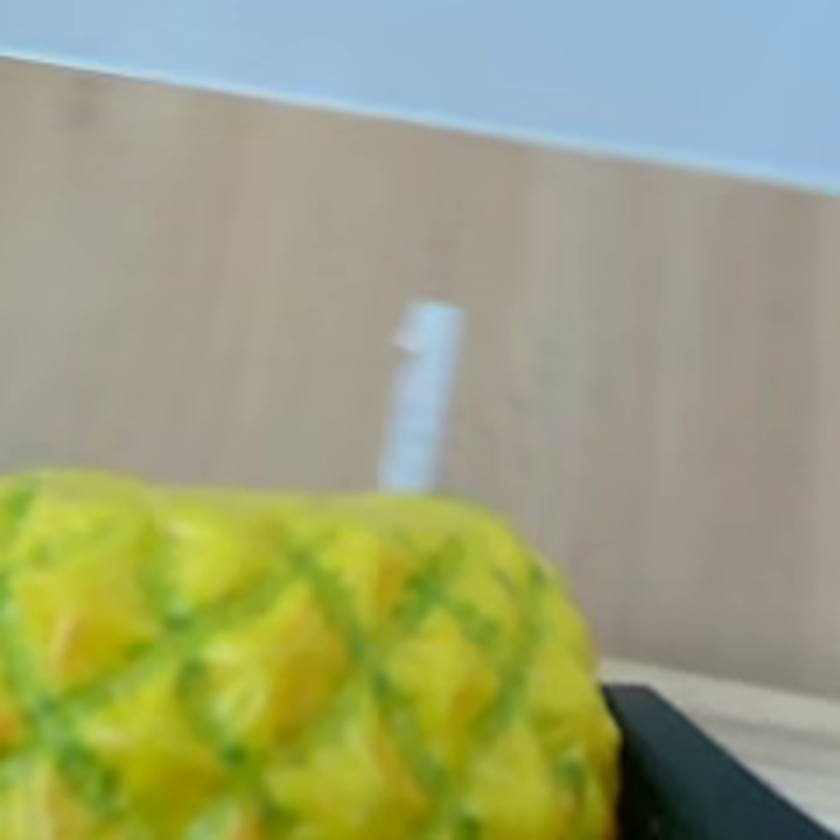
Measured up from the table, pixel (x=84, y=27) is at 1.2 inches.
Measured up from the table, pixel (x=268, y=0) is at 2.3 inches.
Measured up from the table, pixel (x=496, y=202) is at 0.0 inches.
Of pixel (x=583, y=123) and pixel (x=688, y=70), pixel (x=583, y=123) is lower.
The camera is 13.3 inches above the table.
